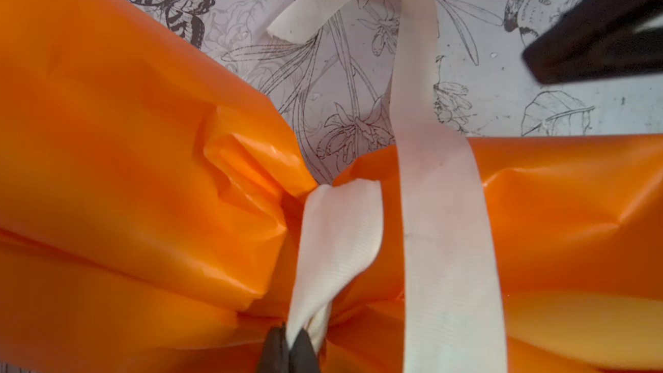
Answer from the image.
Treated as a south-up map, would the bouquet seen at (30, 121) lie to the north of the ribbon seen at (442, 225)?
Options: yes | no
no
Reading across the image the way English is read, which one comes later, the bouquet seen at (30, 121) or the ribbon seen at (442, 225)?
Options: the bouquet | the ribbon
the ribbon
Viewing the camera frame correctly, on which side of the gripper is the ribbon seen at (442, 225), right or left?
Options: right | left
right
Swiping the bouquet seen at (30, 121) away from the gripper: right or left, from the camera's view?
Options: right | left
left
